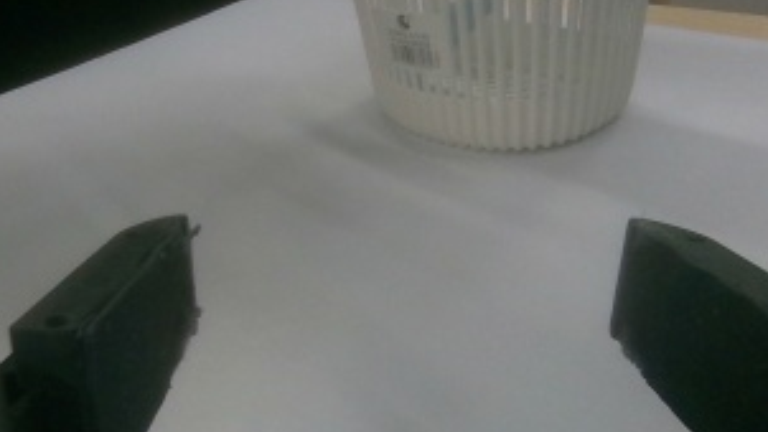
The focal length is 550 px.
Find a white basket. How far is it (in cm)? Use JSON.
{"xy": [502, 24], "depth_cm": 24.7}
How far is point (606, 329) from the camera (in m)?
0.190
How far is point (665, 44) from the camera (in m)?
0.362
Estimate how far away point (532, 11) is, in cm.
24.2
